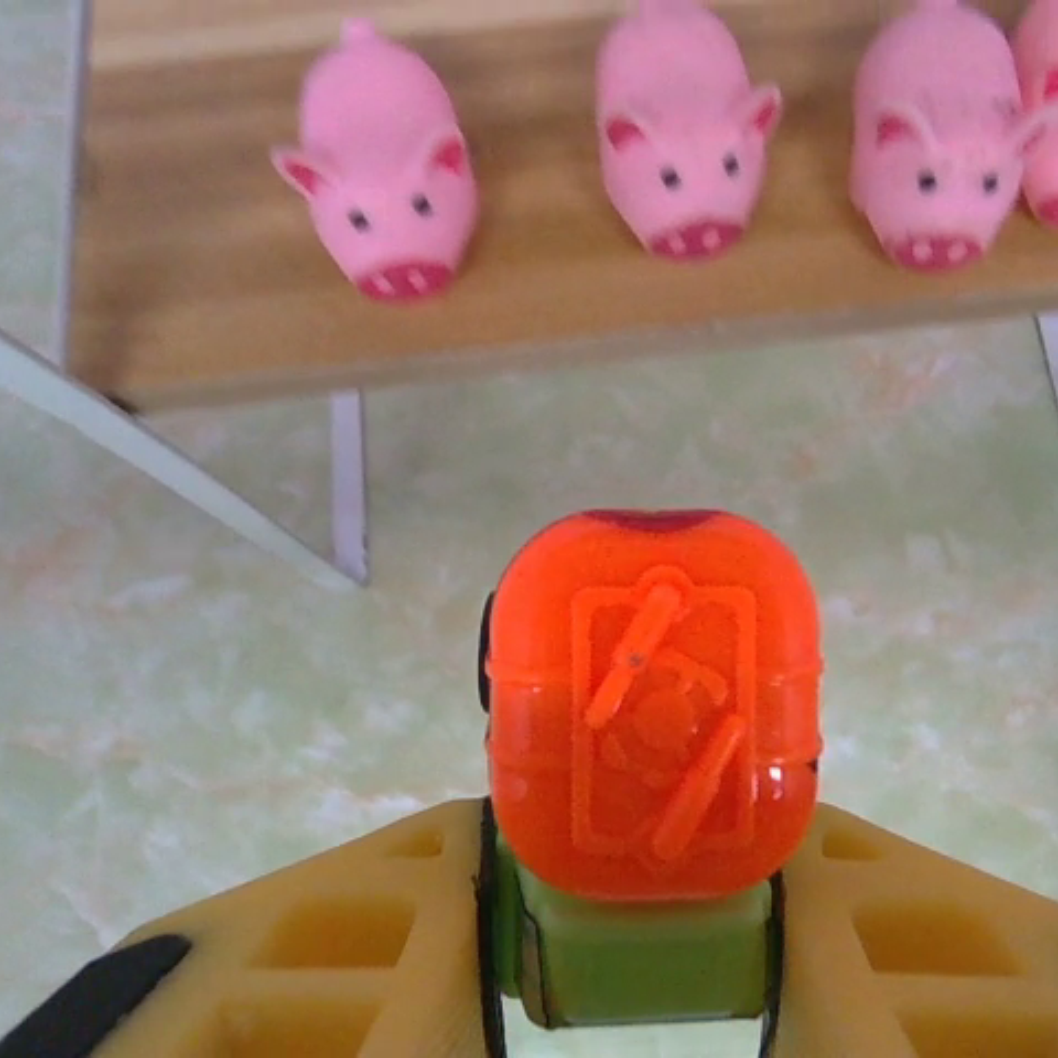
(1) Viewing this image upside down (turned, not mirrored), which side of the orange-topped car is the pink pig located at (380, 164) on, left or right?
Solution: right
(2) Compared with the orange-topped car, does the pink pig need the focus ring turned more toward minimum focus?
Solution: no
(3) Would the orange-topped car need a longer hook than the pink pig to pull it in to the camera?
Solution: no
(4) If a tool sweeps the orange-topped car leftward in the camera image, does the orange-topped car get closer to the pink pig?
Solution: yes
